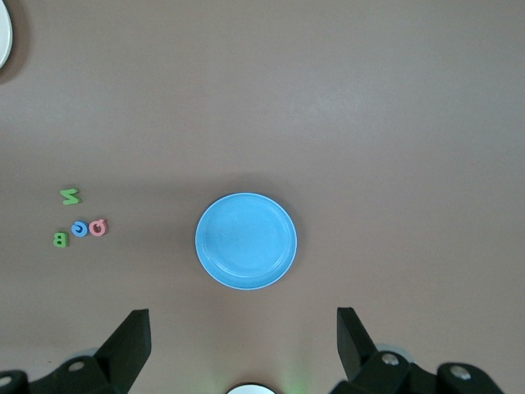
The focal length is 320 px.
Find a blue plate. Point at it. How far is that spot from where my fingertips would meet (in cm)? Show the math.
Where the fingertips would meet: at (243, 313), depth ≈ 16.4 cm
Blue plate: at (244, 235), depth ≈ 63.5 cm
Forward = object depth - fingertip depth = 63.5 - 16.4 = 47.1 cm
Right of the fingertips ≈ -2.8 cm
Down from the fingertips ≈ 1.5 cm
Straight-line distance = sqrt(forward^2 + right^2 + down^2) = sqrt(47.1^2 + (-2.8)^2 + 1.5^2) = 47.2 cm
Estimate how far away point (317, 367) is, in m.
0.689
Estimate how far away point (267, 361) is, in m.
0.691
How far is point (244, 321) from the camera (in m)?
0.675
